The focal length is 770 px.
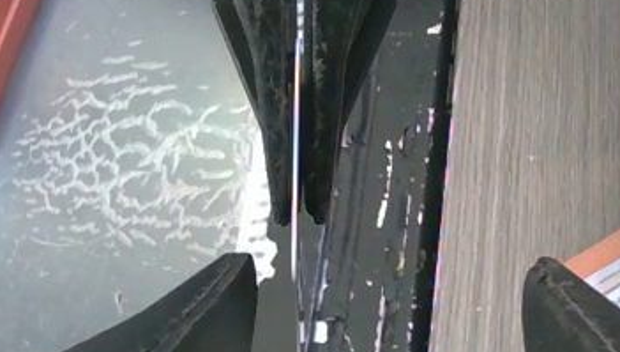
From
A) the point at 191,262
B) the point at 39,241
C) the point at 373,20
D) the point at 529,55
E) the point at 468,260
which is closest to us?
the point at 373,20

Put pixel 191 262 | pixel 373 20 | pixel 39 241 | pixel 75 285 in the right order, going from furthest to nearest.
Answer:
pixel 39 241
pixel 75 285
pixel 191 262
pixel 373 20

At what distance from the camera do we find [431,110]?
0.409m

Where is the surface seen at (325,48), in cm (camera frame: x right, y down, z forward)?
(0.4, -2.8, 17.1)

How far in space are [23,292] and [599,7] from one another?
0.443m

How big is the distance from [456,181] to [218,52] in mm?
234

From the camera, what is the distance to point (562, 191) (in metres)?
0.342

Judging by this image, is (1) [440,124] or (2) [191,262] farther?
(2) [191,262]

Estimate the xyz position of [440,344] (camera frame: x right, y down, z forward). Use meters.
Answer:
(0.062, 0.078, 0.351)

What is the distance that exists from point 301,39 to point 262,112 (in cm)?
1.9

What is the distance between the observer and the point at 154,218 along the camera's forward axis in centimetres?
51.8

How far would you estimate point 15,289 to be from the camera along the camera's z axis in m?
0.590

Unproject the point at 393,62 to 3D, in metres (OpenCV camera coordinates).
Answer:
(0.049, -0.066, 0.442)

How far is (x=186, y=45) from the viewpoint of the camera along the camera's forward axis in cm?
57.4

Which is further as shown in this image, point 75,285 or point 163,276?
point 75,285

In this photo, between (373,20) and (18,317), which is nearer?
(373,20)

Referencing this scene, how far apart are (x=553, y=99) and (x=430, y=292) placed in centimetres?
11.3

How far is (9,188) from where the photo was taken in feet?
2.145

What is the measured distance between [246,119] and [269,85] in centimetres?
32.7

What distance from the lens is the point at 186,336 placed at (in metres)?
0.105

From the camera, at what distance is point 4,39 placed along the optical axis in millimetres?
728

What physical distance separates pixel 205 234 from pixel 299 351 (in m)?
0.113

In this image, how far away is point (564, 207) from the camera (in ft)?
1.110
